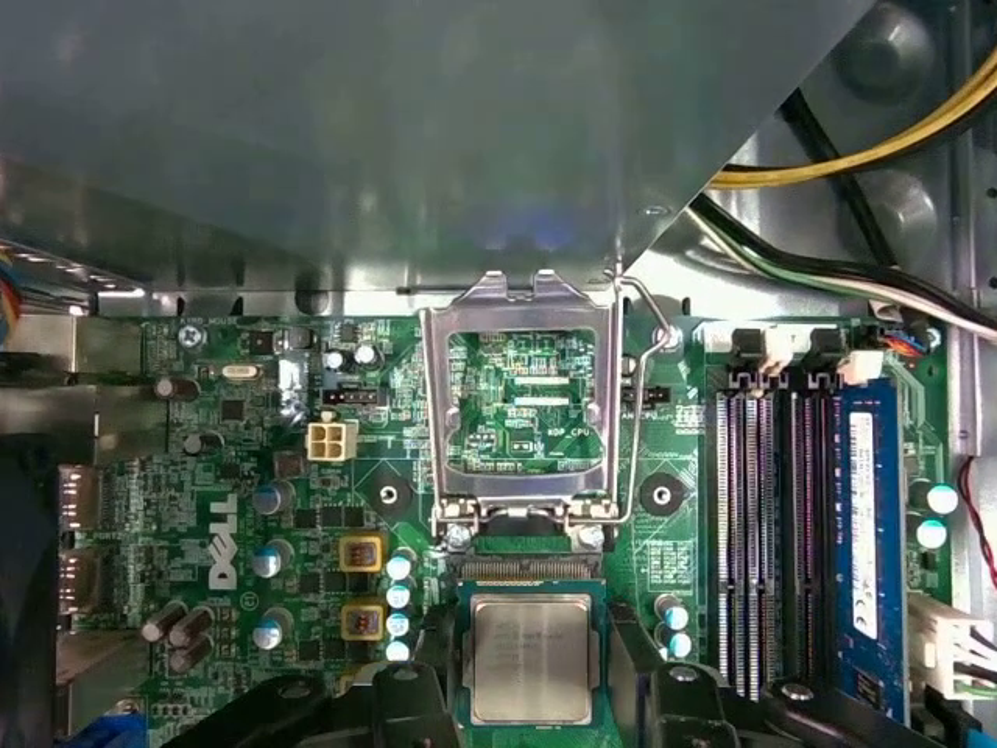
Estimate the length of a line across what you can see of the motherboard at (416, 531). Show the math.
Real span ≈ 23.9 cm
Opposite edges: (72, 537), (945, 524)
Span in pixels = √((945 - 72)² + (537 - 524)²) = 873 px
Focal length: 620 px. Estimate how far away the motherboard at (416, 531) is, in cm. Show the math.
Depth = focal length × real span / span in pixels = 620 × 23.9 / 873 = 17.0 cm
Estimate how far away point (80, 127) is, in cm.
7.4
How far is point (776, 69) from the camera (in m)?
0.06
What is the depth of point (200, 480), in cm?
17.3
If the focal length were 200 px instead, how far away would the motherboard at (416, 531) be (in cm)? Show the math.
Depth = focal length × real span / span in pixels = 200 × 23.9 / 873 = 5.5 cm
